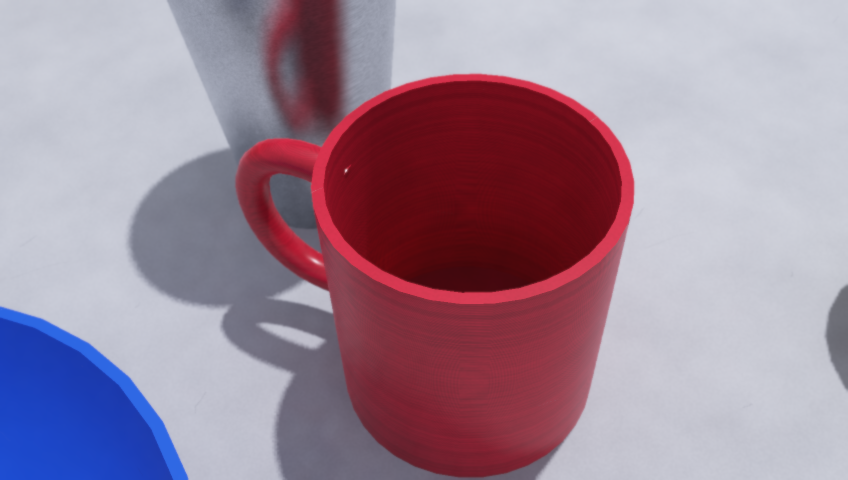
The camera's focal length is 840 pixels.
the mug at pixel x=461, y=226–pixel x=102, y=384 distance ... 120 millimetres
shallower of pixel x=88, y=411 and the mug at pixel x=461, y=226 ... pixel x=88, y=411
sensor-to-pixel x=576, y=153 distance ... 229 millimetres
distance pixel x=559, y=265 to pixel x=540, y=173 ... 35 millimetres
